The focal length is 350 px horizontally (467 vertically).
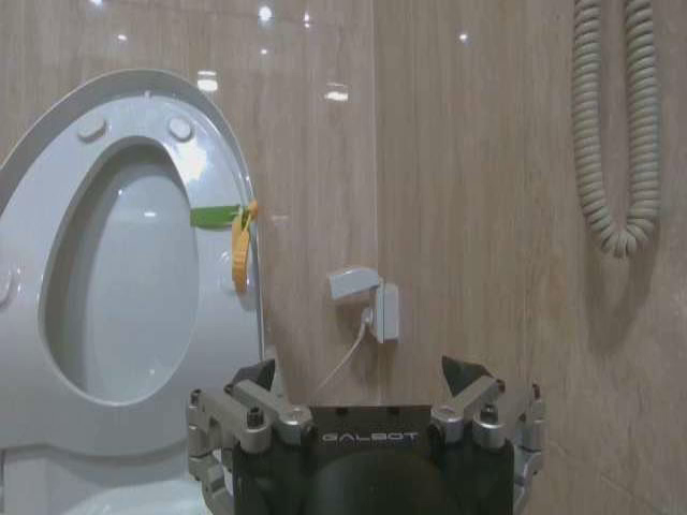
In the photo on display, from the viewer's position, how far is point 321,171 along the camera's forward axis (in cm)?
89.5

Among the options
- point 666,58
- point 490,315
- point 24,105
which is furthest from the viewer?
point 24,105

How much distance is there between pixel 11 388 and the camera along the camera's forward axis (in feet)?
1.368

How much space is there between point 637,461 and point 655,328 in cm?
6.8

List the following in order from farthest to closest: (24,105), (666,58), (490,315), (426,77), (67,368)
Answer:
1. (24,105)
2. (426,77)
3. (67,368)
4. (490,315)
5. (666,58)

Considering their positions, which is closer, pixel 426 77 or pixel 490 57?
pixel 490 57

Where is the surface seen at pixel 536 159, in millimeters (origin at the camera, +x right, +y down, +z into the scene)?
(176, -72, 324)

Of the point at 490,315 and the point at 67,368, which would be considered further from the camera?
the point at 67,368

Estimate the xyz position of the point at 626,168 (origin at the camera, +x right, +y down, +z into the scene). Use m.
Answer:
(0.191, -0.048, 0.237)

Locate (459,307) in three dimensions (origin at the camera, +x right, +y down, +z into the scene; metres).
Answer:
(0.151, 0.045, 0.466)

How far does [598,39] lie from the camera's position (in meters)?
0.243

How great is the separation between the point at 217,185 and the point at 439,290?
361mm

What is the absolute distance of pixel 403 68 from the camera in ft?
2.275

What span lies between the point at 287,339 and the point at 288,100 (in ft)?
1.479

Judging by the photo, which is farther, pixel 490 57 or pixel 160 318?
pixel 160 318

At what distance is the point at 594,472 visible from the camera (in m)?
0.260

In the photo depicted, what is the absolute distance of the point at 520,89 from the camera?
13.62 inches

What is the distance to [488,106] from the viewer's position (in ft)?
1.309

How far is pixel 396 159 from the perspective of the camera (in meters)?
0.746

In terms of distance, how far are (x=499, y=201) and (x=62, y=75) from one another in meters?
0.887

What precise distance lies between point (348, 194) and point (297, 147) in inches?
6.15

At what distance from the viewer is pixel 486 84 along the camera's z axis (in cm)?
40.4

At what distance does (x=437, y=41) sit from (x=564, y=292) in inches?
14.65
